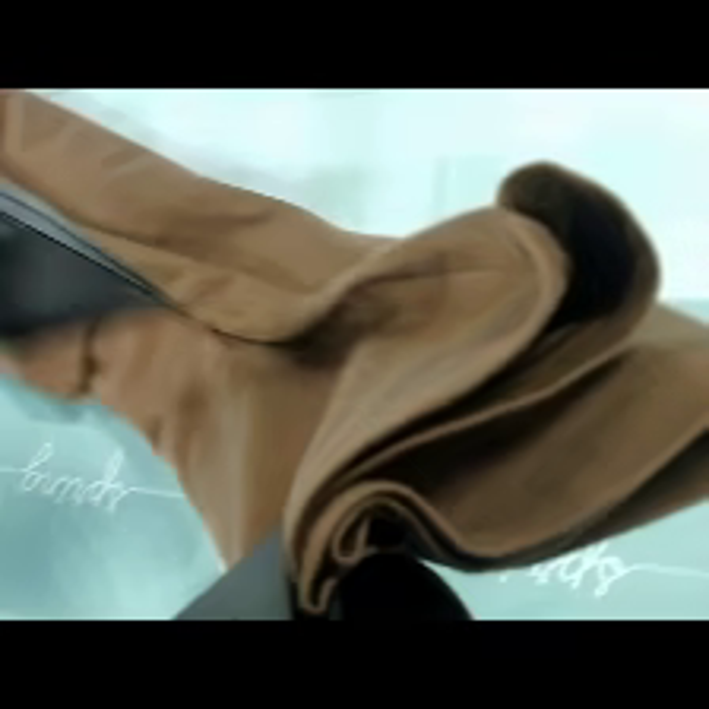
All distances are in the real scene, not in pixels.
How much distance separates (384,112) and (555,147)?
0.325 ft

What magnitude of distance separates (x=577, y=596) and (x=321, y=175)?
0.906 feet

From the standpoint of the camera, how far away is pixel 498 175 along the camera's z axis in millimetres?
392

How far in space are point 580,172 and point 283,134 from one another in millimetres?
177

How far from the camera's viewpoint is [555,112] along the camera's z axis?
14.89 inches

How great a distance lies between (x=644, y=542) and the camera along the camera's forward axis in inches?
14.28

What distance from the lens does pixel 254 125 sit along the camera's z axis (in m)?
0.453

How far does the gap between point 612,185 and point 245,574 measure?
0.309 m

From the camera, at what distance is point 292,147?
1.450ft

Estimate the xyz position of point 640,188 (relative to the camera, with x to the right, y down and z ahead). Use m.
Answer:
(0.166, -0.102, 0.362)

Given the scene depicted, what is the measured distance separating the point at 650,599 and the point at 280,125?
337mm

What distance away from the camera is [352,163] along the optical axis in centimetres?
42.6

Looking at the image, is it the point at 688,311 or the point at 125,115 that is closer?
the point at 688,311

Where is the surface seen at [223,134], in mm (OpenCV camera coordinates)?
(-54, -165, 462)

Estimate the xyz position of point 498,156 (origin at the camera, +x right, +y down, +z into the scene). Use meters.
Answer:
(0.103, -0.128, 0.391)

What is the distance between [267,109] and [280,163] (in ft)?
0.116

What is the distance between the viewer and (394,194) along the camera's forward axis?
0.416 metres

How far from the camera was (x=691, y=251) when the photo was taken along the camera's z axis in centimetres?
35.3

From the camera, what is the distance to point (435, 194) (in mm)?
406
